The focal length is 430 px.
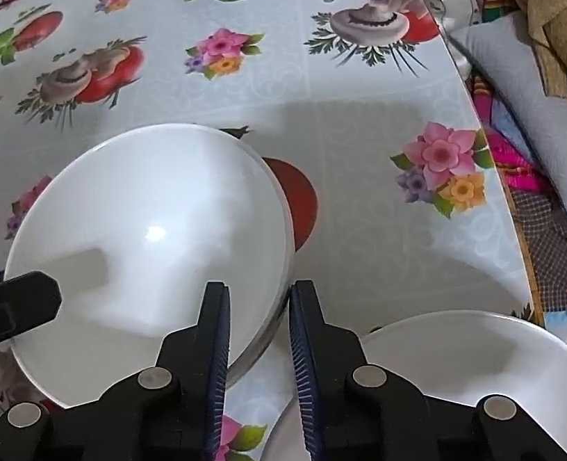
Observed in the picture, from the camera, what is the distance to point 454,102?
22.1 cm

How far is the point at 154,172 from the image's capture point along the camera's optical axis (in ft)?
0.57

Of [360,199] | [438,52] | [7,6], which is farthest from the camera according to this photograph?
[7,6]

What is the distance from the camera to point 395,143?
222 millimetres

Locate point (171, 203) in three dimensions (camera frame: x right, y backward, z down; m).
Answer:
(-0.048, -0.178, -0.011)

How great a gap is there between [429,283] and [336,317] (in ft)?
0.15

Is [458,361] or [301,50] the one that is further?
[301,50]

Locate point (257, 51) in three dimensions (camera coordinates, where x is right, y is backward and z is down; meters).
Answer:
(-0.017, -0.277, -0.123)

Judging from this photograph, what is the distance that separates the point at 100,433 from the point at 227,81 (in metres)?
0.24

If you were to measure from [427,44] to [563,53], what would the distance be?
9.24 inches

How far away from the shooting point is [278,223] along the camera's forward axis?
0.455 feet

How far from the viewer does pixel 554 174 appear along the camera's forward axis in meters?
0.40

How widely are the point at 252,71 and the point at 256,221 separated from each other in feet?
0.48

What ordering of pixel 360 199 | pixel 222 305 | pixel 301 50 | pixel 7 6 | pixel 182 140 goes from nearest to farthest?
pixel 222 305 < pixel 182 140 < pixel 360 199 < pixel 301 50 < pixel 7 6

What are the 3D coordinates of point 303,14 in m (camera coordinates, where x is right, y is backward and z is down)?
(0.017, -0.289, -0.159)

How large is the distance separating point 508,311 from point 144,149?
0.559ft

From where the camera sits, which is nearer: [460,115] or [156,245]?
[156,245]

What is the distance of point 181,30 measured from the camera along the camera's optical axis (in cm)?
30.6

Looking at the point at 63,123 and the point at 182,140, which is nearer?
the point at 182,140

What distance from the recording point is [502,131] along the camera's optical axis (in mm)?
460

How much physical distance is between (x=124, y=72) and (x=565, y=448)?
344 mm

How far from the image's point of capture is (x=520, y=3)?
0.41 m

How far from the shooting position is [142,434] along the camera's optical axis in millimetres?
67
